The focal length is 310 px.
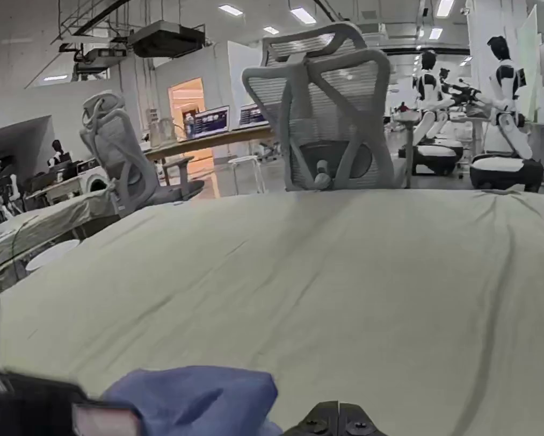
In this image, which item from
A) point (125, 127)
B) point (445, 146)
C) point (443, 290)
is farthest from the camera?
point (445, 146)

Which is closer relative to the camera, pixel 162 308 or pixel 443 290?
pixel 443 290

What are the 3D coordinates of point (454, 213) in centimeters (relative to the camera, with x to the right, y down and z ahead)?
(46.2, -2.6, 68.8)

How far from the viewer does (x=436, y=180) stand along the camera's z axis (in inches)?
121.34

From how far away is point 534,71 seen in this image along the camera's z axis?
7.298ft

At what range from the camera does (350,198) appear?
950 millimetres

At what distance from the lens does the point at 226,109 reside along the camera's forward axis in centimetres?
229.7

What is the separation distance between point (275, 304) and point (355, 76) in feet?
2.471

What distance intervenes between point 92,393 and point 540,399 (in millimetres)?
519

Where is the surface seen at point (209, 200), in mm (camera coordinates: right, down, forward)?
(-265, -76, 1286)

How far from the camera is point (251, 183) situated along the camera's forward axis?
3.575m

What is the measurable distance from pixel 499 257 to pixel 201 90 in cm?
767.0

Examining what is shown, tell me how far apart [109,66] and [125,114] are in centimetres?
711.9

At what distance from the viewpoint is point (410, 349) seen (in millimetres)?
294

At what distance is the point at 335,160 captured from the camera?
108.6 centimetres

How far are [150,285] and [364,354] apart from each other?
0.453 metres

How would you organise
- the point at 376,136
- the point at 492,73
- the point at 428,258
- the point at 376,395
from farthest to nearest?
1. the point at 492,73
2. the point at 376,136
3. the point at 428,258
4. the point at 376,395

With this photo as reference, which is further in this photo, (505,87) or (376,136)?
(505,87)

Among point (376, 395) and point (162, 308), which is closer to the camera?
point (376, 395)

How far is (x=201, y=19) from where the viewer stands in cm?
652.8

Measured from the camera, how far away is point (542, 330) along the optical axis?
252mm

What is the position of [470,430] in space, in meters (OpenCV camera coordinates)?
(0.164, 0.180, 0.177)

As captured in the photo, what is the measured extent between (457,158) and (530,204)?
3.044 metres
